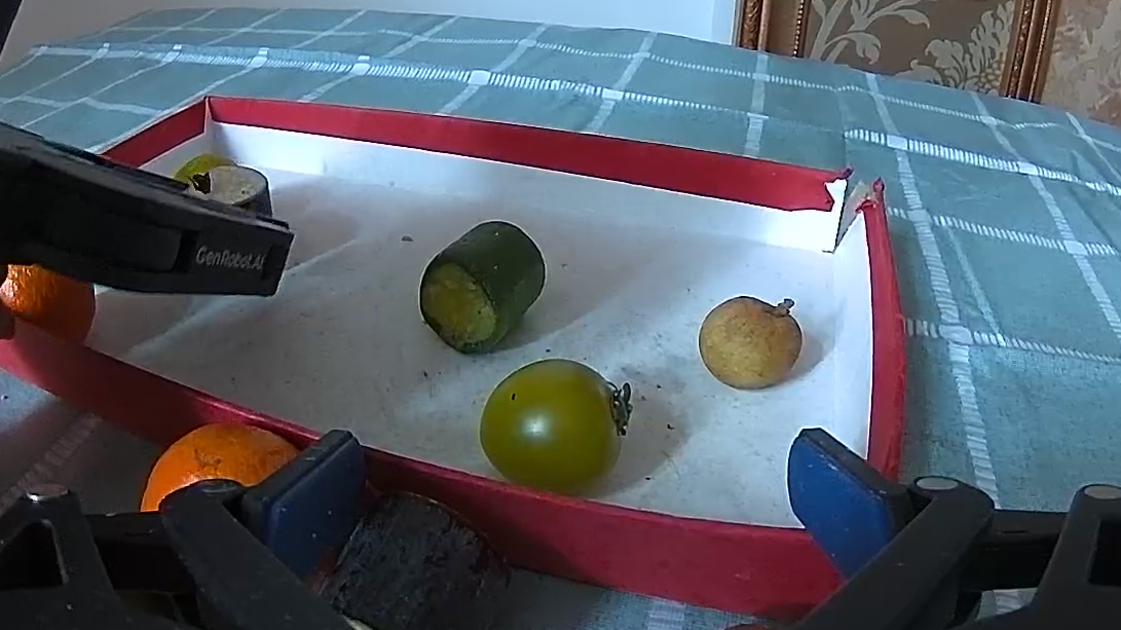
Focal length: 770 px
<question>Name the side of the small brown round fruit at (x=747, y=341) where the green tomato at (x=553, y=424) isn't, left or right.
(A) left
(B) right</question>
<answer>(B)</answer>
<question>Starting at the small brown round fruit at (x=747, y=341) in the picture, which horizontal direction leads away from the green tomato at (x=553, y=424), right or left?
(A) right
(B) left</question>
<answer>(A)</answer>
